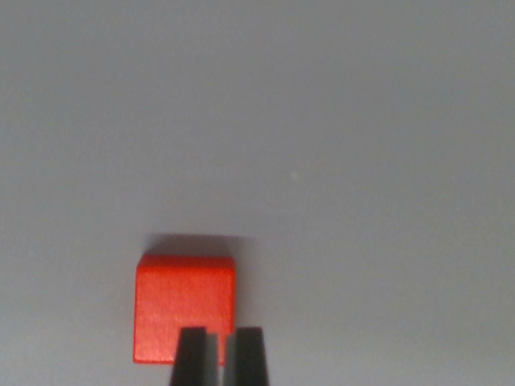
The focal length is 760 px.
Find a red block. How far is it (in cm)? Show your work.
Location: (181, 291)
Edges: (136, 308), (233, 312)
Span in the image = √((233 - 136)² + (312 - 308)²) = 97 px
True span ≈ 4.3 cm
Distance = focal length × true span / span in the image = 760 × 4.3 / 97 = 33.7 cm
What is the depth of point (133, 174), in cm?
36.1
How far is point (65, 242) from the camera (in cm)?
36.2
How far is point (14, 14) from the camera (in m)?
0.358
